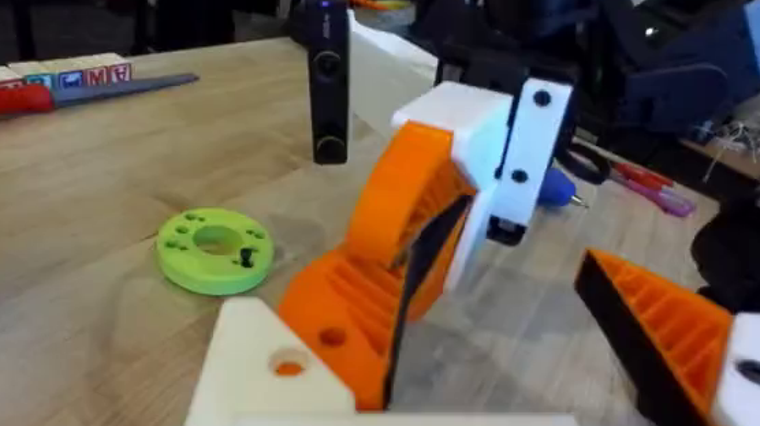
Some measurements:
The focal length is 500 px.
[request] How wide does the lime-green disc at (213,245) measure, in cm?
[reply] 8.6 centimeters
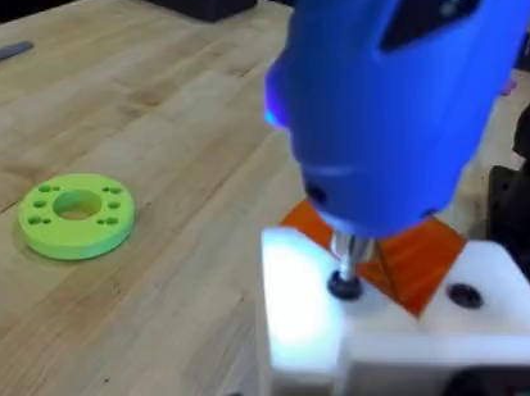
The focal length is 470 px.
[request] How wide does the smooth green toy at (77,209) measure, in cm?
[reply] 8.7 centimeters
